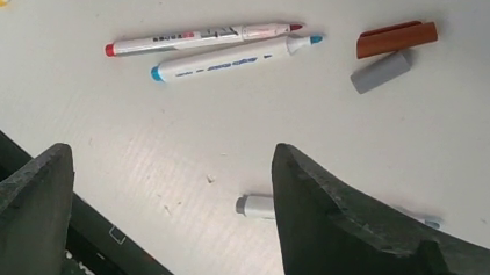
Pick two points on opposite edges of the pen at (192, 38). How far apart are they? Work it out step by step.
Real span: about 13.6 cm
Opposite edges: (105, 50), (302, 25)
Span in the image = sqrt((302 - 105)^2 + (50 - 25)^2) = 199 px
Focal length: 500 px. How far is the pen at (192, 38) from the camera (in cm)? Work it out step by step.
Distance = focal length * real span / span in the image = 500 * 13.6 / 199 = 34.2 cm
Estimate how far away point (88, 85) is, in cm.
36.7
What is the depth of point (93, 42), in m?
0.366
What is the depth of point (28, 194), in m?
0.103
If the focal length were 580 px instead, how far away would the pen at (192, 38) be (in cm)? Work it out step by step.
Distance = focal length * real span / span in the image = 580 * 13.6 / 199 = 39.6 cm
